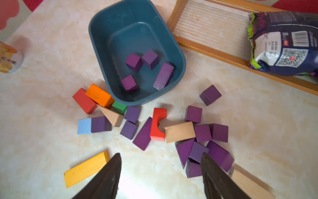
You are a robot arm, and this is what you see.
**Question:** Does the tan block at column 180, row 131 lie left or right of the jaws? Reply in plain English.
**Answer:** Relative to the end effector, the tan block at column 180, row 131 falls on the right.

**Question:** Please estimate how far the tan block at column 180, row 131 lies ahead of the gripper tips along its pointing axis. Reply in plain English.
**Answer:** The tan block at column 180, row 131 lies ahead of the gripper tips, along the gripper axis, by 10.9 cm.

